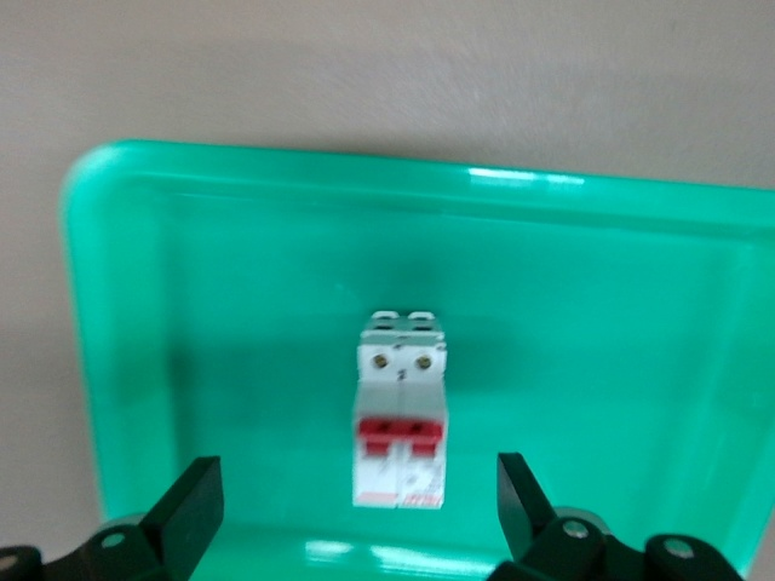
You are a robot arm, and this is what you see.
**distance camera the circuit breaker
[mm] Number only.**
175

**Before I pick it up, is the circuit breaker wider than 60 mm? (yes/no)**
no

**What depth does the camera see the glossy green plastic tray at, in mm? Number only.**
230

